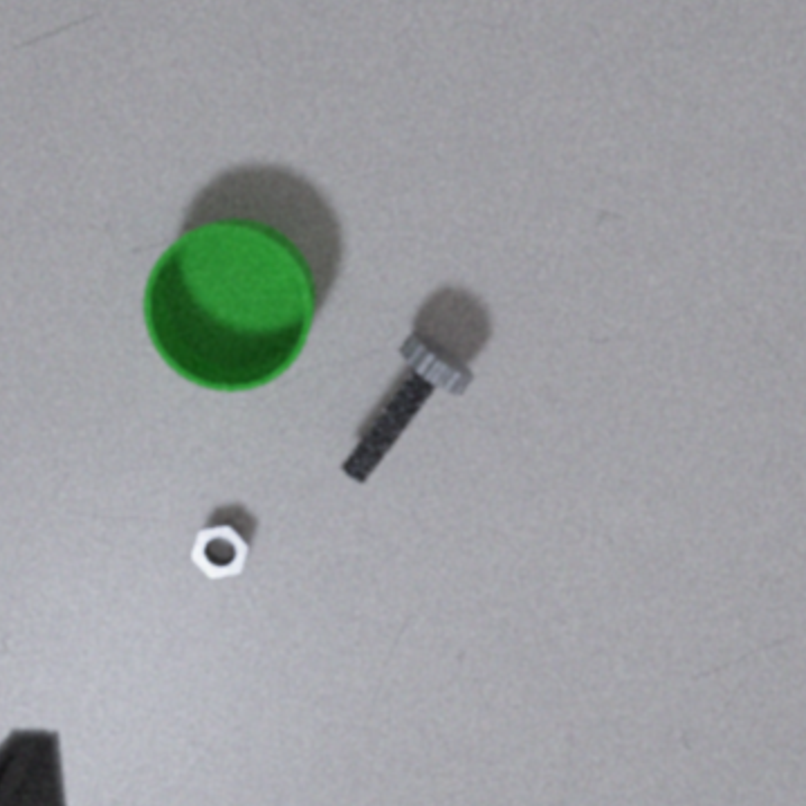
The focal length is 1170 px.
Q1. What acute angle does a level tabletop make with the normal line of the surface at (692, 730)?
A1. Approx. 90°

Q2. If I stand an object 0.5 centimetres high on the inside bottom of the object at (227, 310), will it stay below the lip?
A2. Yes

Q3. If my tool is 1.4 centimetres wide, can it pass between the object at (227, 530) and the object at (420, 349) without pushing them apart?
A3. Yes

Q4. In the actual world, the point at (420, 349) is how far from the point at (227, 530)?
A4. Approx. 5.4 centimetres

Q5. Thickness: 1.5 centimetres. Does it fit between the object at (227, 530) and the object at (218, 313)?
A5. Yes

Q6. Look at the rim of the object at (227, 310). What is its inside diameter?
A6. Approx. 2.8 centimetres

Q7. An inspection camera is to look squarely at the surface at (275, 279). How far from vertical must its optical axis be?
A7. Approx. 0°

